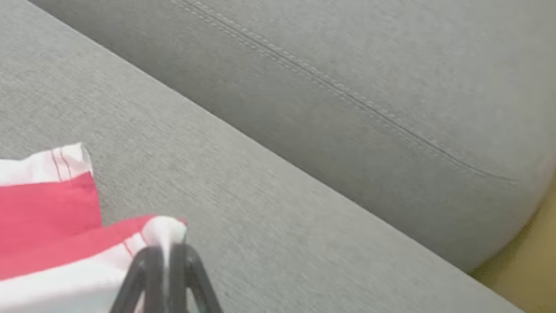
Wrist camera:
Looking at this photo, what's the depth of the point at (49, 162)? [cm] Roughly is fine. From the lens, the point at (49, 162) is about 22 cm away.
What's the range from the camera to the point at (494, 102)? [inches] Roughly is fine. The z-distance from the camera to the point at (494, 102) is 18 in.
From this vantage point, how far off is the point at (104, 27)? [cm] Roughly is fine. The distance between the lens and the point at (104, 27) is 42 cm.
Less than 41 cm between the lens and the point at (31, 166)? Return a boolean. True
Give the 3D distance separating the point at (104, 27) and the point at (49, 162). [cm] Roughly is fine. A string stretched from the point at (104, 27) to the point at (49, 162) would measure 24 cm.
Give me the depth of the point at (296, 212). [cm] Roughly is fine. The camera sees the point at (296, 212) at a depth of 28 cm.
